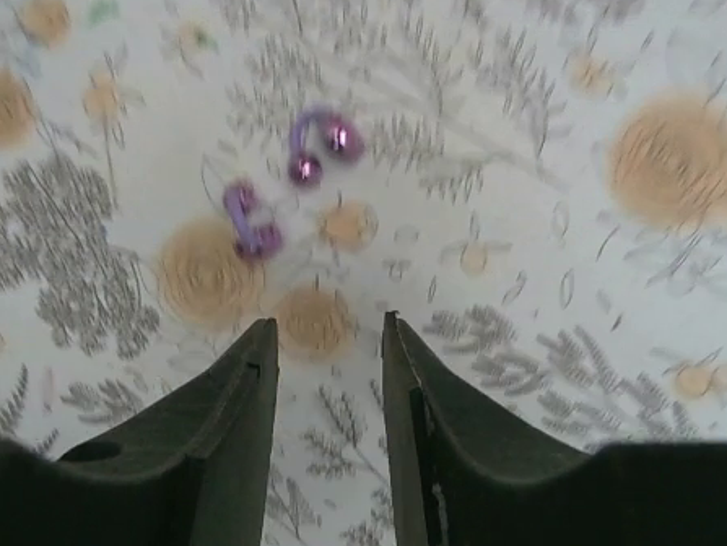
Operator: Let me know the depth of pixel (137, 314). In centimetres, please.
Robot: 24.1 cm
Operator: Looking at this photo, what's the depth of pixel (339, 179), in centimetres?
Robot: 23.3 cm
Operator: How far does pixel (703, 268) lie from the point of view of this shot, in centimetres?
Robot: 23.0 cm
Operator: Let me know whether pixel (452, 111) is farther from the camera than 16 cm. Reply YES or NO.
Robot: YES
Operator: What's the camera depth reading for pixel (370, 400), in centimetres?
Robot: 24.0 cm
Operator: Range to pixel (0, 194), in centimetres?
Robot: 24.0 cm
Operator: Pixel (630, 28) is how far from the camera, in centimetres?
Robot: 22.5 cm
